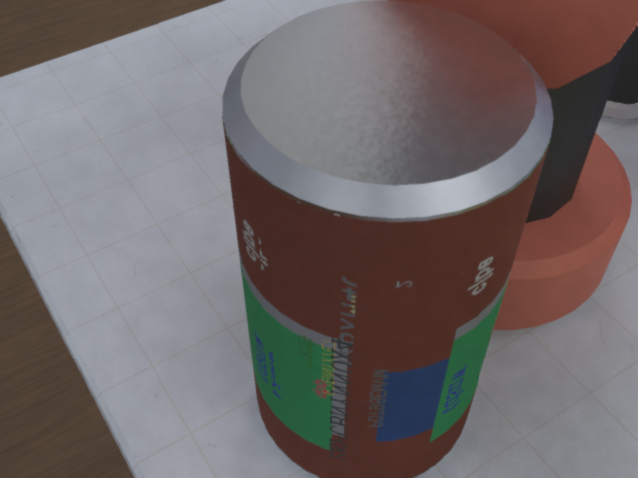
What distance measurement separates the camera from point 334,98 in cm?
14.9

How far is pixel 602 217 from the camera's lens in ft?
0.808

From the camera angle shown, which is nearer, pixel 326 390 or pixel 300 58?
pixel 300 58

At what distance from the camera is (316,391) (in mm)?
185

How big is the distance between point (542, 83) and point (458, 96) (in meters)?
0.021

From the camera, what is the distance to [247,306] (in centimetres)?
19.1

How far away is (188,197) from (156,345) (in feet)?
0.223

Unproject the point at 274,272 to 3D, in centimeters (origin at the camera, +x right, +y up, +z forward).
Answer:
(-0.9, -0.7, 16.0)

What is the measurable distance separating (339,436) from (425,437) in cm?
2.3

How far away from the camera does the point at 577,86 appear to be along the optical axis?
0.673 feet

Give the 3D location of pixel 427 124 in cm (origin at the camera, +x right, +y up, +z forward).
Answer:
(2.0, 2.1, 14.4)

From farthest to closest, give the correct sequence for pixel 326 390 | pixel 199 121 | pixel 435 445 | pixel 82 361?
pixel 199 121 → pixel 82 361 → pixel 435 445 → pixel 326 390

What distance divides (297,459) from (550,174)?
0.367 feet

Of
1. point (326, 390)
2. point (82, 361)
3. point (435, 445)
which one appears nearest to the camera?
point (326, 390)

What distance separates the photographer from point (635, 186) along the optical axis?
305 millimetres

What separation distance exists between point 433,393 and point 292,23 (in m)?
0.092

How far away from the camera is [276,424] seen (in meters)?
0.216

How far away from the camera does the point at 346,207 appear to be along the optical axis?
5.30 inches

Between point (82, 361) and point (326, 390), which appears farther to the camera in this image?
point (82, 361)

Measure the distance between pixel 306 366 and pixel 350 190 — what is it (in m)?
0.059

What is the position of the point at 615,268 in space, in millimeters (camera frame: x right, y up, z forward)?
(107, -11, 278)

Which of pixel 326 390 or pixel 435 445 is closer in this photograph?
pixel 326 390

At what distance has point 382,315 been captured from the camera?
15.5 centimetres
